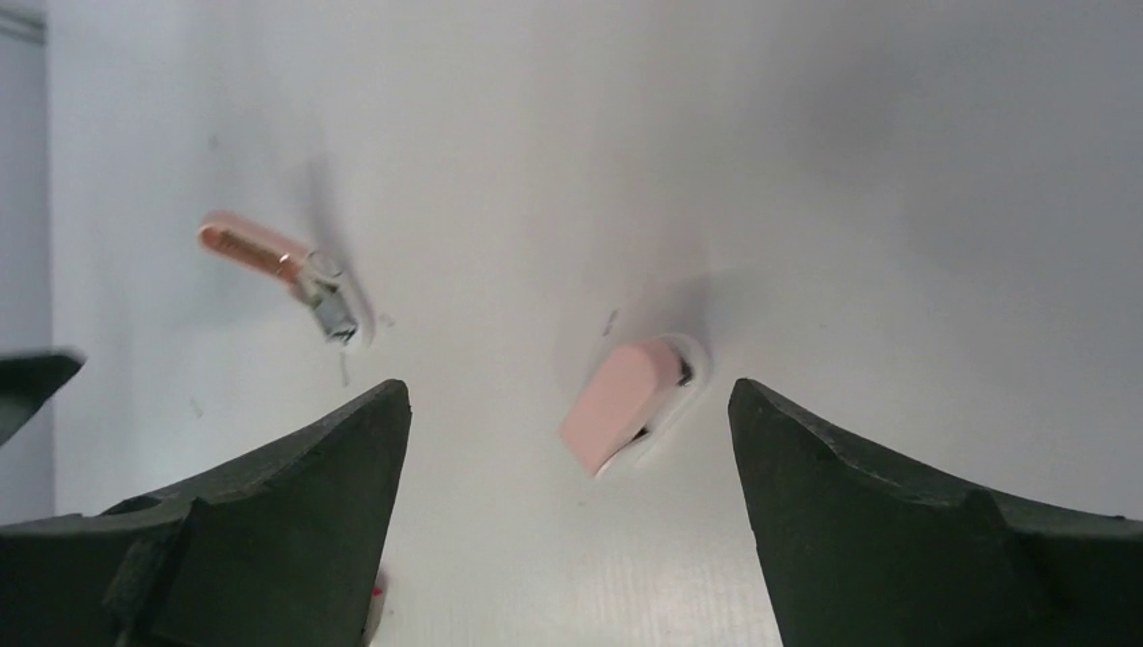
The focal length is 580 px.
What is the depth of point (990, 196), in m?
0.176
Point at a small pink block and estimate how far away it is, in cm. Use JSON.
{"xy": [632, 384], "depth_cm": 20.1}
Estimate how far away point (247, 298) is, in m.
0.423
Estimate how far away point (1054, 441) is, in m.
0.166
